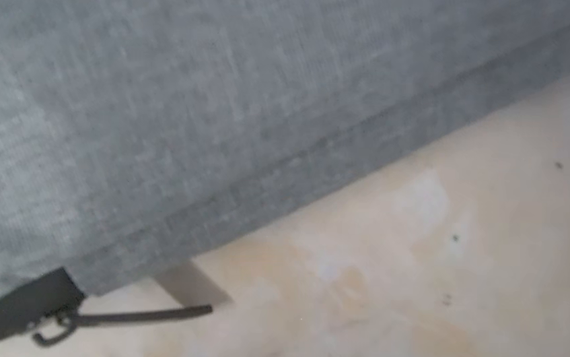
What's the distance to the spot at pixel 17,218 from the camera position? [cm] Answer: Its depth is about 8.3 cm.
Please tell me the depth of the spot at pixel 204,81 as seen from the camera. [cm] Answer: Its depth is about 8.7 cm.
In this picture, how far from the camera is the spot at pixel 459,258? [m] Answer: 0.124 m or so.
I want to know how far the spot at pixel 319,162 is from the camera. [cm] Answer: That's 10.5 cm.
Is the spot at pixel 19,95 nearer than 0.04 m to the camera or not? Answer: no
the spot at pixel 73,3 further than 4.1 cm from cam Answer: yes
